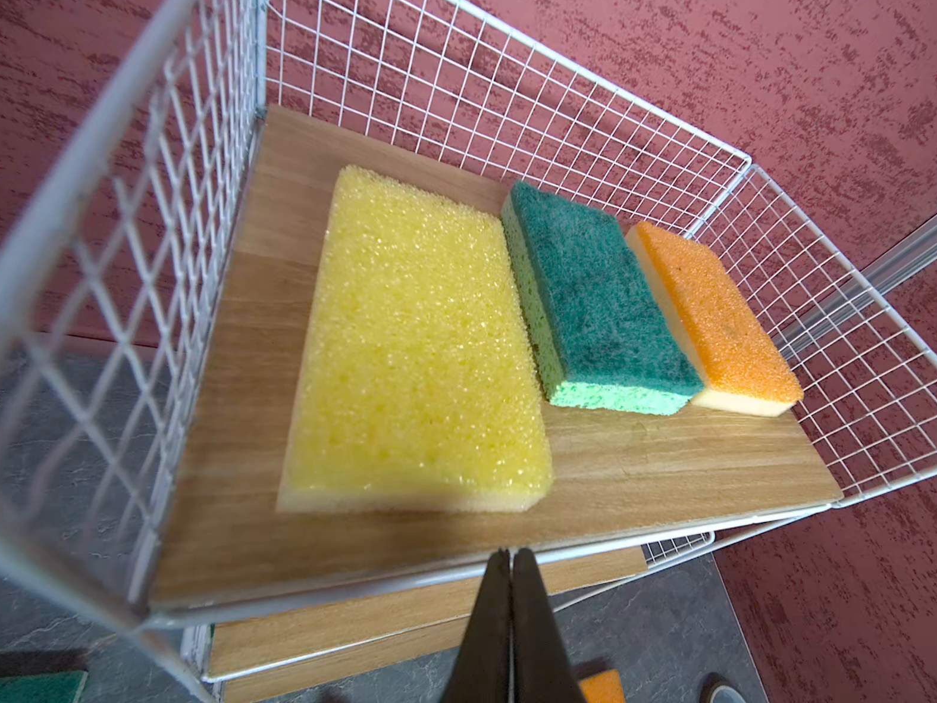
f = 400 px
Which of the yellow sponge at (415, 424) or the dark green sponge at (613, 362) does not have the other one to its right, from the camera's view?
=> the dark green sponge
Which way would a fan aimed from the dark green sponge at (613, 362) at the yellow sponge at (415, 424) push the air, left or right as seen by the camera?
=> left
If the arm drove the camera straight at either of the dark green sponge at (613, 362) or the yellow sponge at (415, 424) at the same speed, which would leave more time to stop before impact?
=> the dark green sponge
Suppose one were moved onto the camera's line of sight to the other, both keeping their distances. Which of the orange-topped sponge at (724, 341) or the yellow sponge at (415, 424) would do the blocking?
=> the yellow sponge
